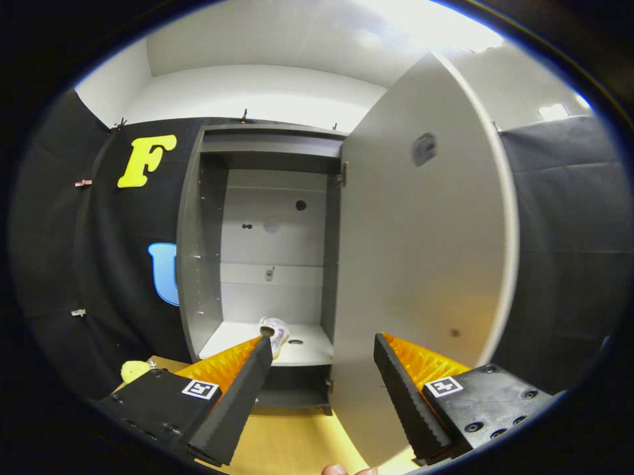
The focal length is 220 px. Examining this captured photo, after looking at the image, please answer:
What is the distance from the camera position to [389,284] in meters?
0.256

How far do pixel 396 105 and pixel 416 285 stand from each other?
279 mm

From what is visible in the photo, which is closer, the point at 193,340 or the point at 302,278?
the point at 193,340

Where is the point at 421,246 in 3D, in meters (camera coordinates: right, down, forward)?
(0.107, 0.010, 0.203)

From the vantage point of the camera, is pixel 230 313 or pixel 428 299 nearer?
pixel 428 299

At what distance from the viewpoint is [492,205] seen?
0.118 m

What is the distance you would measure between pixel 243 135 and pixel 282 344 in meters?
0.617

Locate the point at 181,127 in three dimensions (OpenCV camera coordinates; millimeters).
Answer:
(-673, -630, 777)

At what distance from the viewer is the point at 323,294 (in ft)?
2.190

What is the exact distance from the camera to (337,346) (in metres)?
0.417

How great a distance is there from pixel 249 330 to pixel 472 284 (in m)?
0.622

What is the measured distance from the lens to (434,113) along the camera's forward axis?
0.556 feet

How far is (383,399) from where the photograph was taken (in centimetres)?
21.2

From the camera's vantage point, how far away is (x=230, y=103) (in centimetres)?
90.5

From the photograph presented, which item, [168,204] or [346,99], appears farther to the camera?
[346,99]

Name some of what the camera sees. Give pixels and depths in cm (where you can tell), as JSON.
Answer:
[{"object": "small pale shoe", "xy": [275, 328]}, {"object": "wooden floor", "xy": [294, 441]}, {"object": "grey shoe cabinet", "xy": [201, 237], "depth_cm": 48.7}]

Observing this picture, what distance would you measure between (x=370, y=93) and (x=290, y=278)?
1.467 m

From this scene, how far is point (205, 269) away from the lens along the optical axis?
0.520 meters
